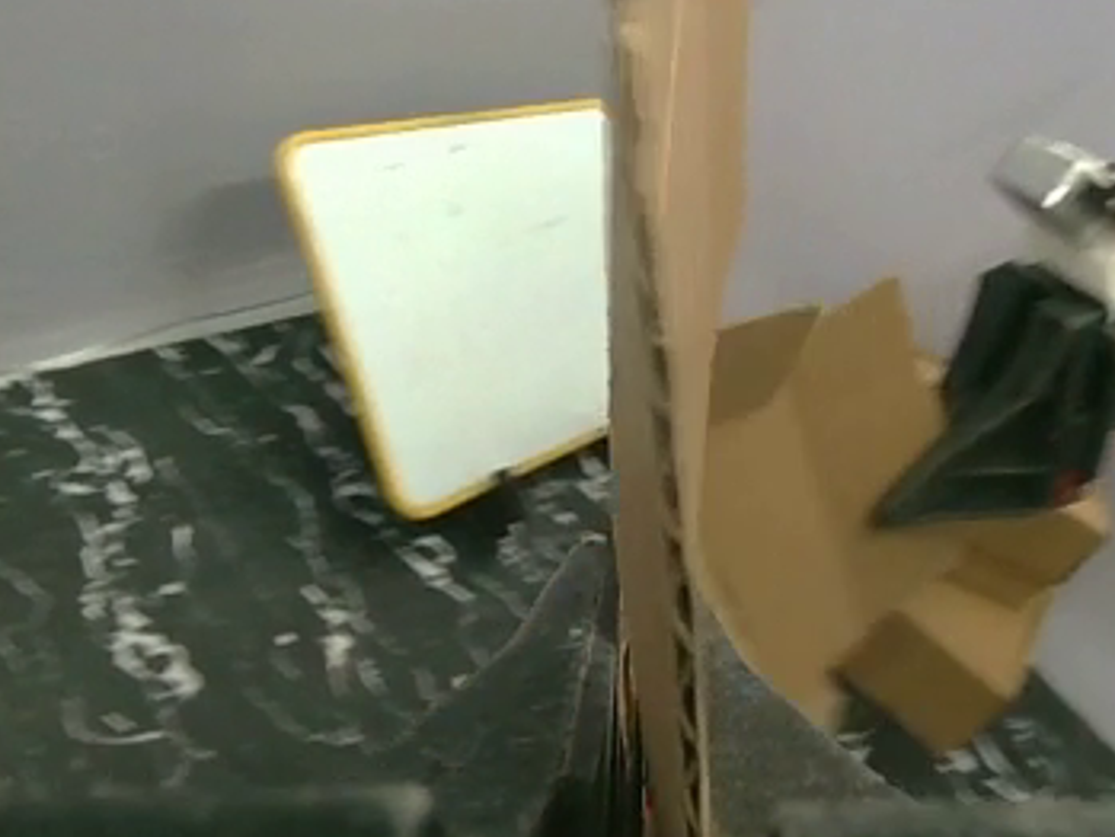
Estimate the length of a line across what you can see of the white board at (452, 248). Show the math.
Real size ≈ 21.6 cm
Opposite edges: (437, 118), (480, 489)
Size in pixels = √((480 − 437)² + (489 − 118)²) = 373 px
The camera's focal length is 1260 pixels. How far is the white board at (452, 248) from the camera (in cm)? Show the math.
Distance from the camera = focal length × real size / size in pixels = 1260 × 21.6 / 373 = 73.0 cm
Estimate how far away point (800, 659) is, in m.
0.570
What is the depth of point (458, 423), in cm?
70.0
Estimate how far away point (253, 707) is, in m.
0.570
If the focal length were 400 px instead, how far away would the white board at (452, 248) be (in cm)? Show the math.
Distance from the camera = focal length × real size / size in pixels = 400 × 21.6 / 373 = 23.2 cm
